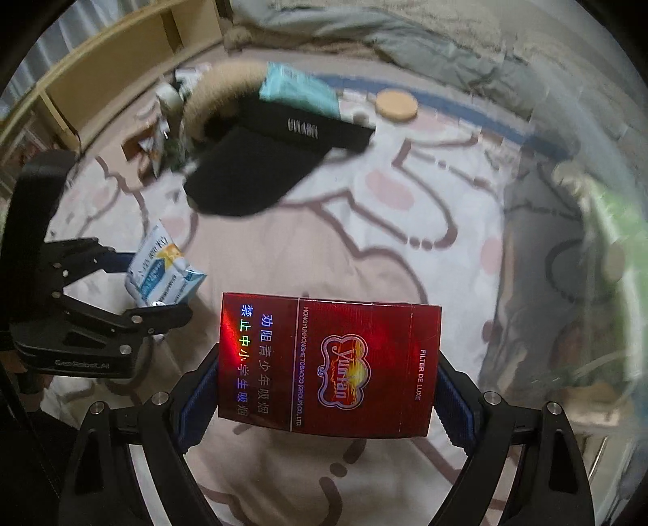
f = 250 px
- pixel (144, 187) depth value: 11.7 inches
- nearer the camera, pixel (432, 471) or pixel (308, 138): pixel (432, 471)
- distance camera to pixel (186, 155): 11.9 inches
